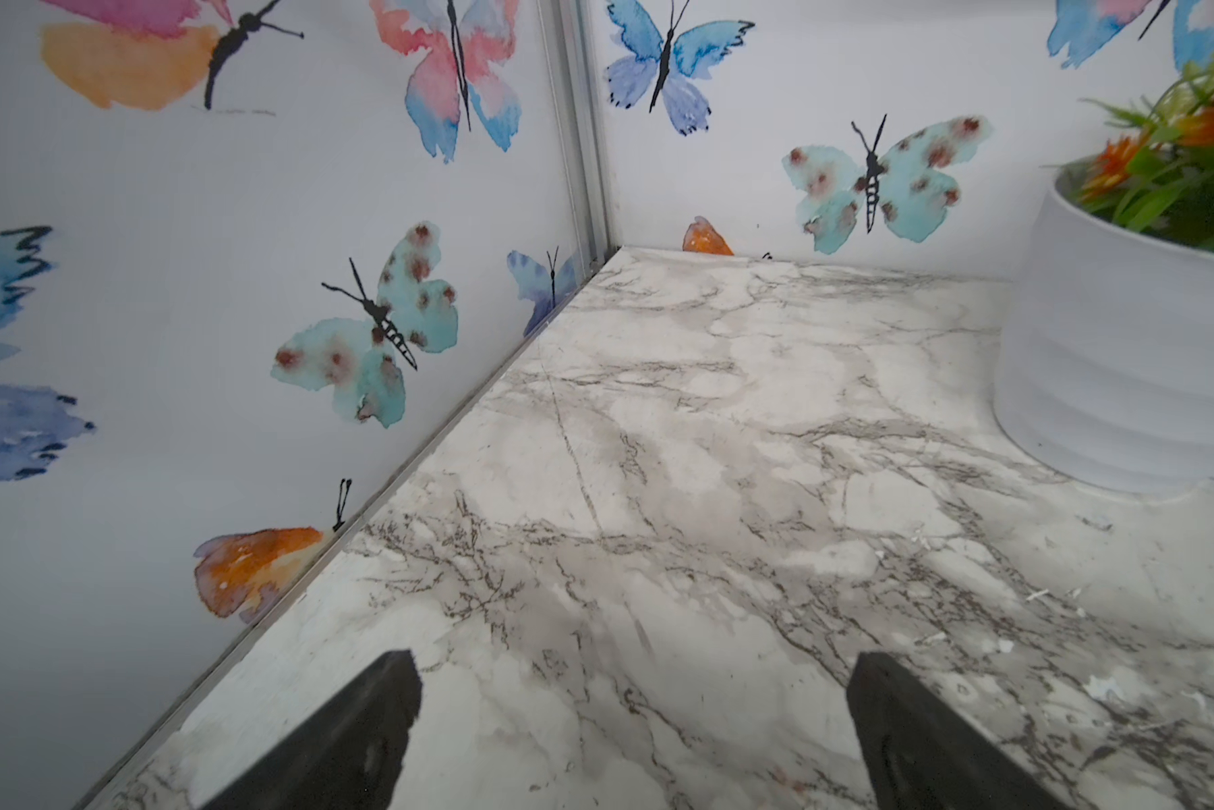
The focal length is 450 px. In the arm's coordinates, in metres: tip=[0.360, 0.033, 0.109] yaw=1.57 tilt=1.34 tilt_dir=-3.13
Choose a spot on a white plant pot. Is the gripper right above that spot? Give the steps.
White plant pot: at (1132, 375)
Spot straight below the gripper: (649, 798)
Offset right in the picture ~ 0.204 m
Offset up in the picture ~ 0.107 m
Picture right, in the arm's axes = (cos(yaw), sin(yaw)) = (cos(1.57), sin(1.57)) = (0.001, 1.000)
Picture up, in the arm's axes = (-sin(yaw), cos(yaw)) = (-1.000, 0.001)
Move = offset right * picture right + offset up * picture up = 0.204 * (0.001, 1.000) + 0.107 * (-1.000, 0.001) = (-0.107, 0.204) m
Target = tip + move = (0.360, 0.033) + (-0.107, 0.204) = (0.253, 0.237) m
Distance to move = sqrt((-0.107)**2 + 0.204**2) = 0.230 m
Lined up (within 0.02 m)? 0.230 >= 0.02, so no
